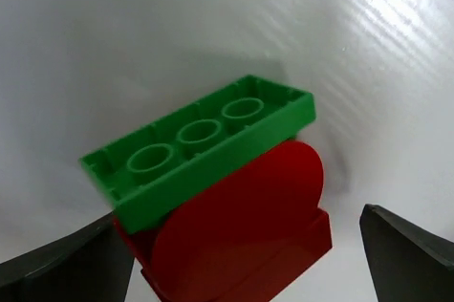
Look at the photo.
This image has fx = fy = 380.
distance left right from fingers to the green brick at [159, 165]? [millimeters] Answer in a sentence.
In the left-right direction, the green brick at [159, 165] is displaced from the claw by 22 mm to the left.

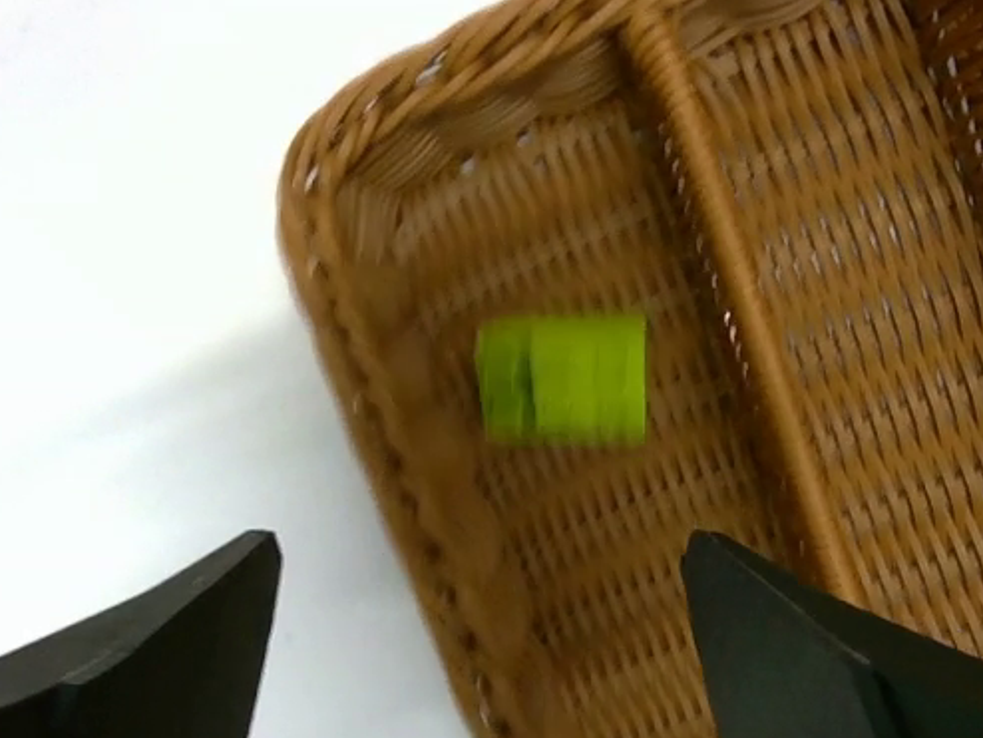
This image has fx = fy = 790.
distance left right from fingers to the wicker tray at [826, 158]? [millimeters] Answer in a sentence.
In the left-right direction, the wicker tray at [826, 158] is displaced from the claw by 104 mm to the right.

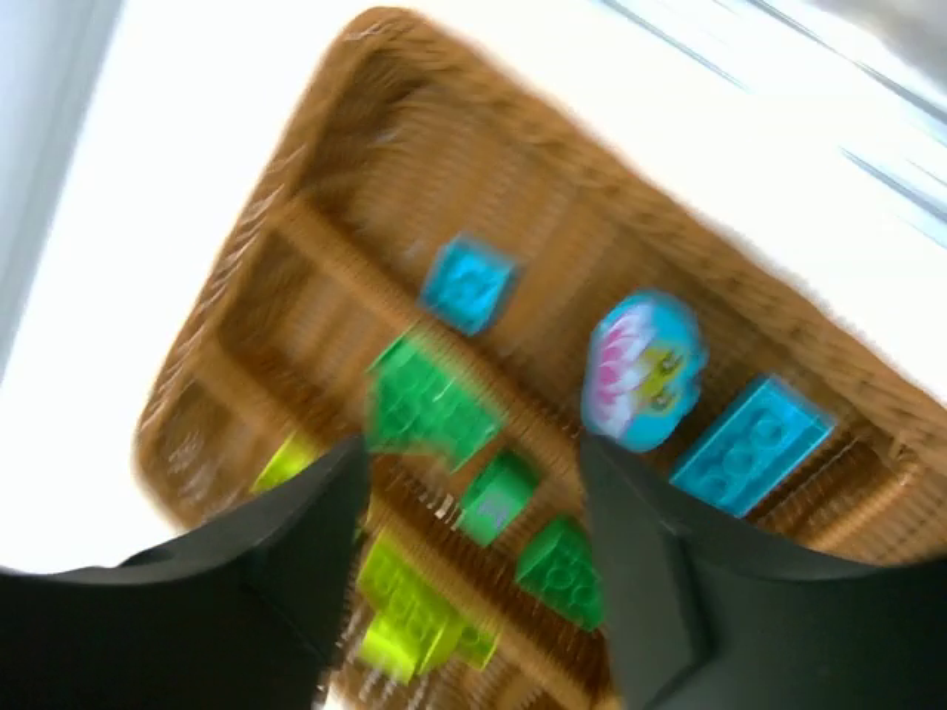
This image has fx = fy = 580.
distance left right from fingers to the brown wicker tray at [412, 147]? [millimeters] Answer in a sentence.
In the left-right direction, the brown wicker tray at [412, 147] is displaced from the claw by 32 mm to the left.

